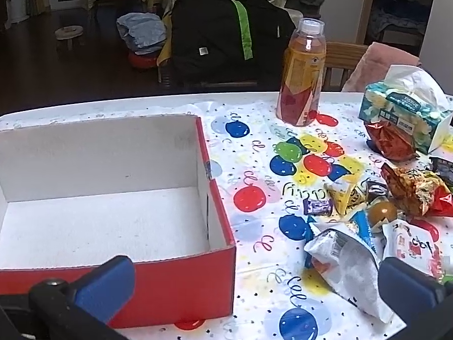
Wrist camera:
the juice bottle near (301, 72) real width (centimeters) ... 6.8
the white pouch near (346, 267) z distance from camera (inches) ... 14.8
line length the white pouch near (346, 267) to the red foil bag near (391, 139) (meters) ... 0.285
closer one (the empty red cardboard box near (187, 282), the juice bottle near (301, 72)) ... empty red cardboard box
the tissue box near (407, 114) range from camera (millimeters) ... 622
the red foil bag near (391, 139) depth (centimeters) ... 58.3
